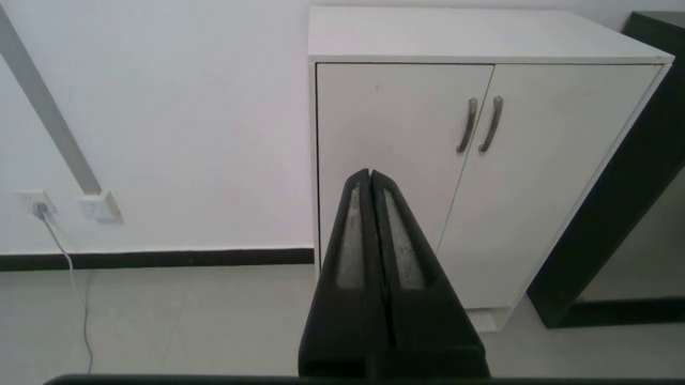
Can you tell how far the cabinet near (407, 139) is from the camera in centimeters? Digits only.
50.2

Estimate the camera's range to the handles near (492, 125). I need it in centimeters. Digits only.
49.5

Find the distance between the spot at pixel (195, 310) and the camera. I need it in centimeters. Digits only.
94.2

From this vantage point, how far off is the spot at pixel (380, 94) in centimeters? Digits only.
45.2

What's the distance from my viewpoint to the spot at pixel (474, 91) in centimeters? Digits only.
46.3

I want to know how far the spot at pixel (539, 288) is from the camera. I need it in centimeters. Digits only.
93.8

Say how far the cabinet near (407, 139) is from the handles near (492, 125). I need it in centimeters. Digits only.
12.3

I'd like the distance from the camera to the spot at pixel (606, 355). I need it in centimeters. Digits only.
90.2

